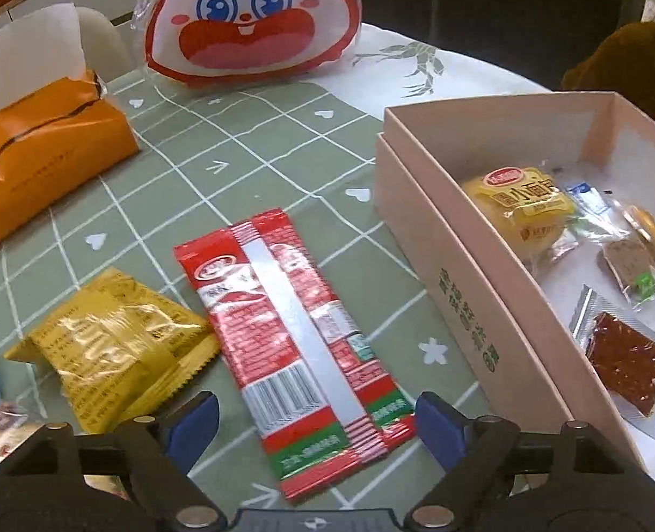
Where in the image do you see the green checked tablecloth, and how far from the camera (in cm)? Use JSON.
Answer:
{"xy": [214, 167], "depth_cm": 27.2}

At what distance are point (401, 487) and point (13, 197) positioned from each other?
1.043ft

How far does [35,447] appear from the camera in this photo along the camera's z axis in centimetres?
6.3

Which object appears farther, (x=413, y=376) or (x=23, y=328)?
(x=23, y=328)

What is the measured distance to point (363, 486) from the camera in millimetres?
139

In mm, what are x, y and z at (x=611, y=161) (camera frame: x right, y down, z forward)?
(218, -86, 243)

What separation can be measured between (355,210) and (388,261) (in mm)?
43

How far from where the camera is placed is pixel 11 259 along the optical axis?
232 millimetres

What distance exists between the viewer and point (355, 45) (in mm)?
371

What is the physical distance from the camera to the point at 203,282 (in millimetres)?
190

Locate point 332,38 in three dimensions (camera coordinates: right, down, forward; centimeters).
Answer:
(0.6, -21.8, 33.9)

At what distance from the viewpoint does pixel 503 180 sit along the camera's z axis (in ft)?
0.630

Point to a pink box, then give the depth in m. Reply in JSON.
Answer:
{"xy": [418, 242], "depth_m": 0.189}

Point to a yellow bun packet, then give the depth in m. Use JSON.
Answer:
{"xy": [520, 205], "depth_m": 0.180}

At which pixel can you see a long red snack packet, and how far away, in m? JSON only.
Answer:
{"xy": [289, 350], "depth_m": 0.168}

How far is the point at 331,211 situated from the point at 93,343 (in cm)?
14.9

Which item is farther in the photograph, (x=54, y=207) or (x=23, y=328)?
(x=54, y=207)

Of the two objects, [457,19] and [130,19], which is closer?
[130,19]

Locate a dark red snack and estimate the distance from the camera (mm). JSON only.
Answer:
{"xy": [624, 361], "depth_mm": 149}

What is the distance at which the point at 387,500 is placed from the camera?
0.440ft

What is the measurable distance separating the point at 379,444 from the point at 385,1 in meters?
2.396

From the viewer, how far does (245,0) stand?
291 mm
